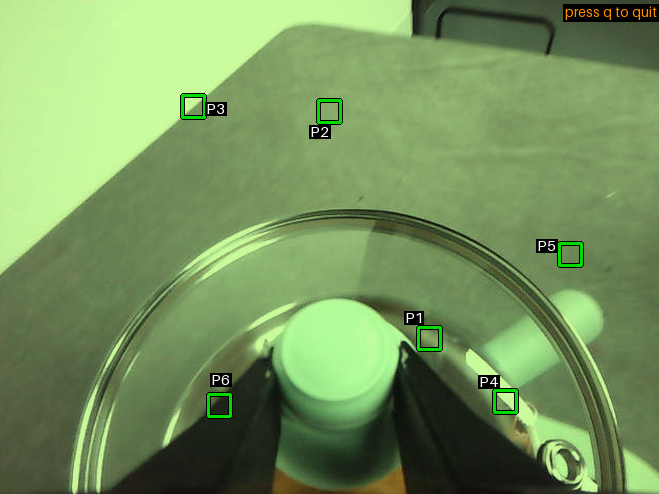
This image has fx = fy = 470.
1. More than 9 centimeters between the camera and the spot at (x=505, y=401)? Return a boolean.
True
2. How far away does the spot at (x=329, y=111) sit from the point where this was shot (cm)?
63 centimeters
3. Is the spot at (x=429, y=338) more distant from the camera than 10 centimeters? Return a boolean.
True
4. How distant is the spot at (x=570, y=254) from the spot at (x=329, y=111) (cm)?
35 centimeters
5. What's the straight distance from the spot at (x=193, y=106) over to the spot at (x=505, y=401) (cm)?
62 centimeters
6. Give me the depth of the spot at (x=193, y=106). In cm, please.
66 centimeters
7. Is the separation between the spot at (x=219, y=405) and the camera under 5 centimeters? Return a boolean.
False
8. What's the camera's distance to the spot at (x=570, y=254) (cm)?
44 centimeters
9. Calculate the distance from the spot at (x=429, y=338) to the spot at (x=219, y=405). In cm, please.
9 centimeters
